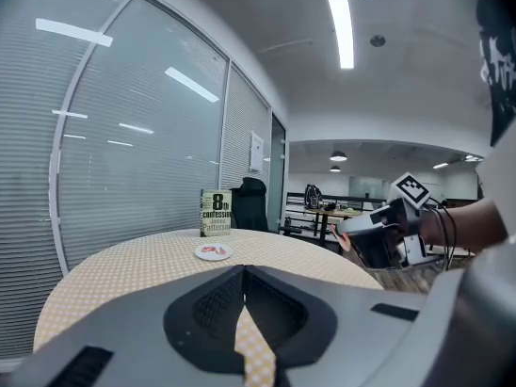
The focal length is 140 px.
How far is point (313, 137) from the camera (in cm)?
264.9
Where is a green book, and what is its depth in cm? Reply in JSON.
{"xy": [215, 213], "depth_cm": 75.4}
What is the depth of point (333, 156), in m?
3.305
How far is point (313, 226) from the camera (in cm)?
326.3
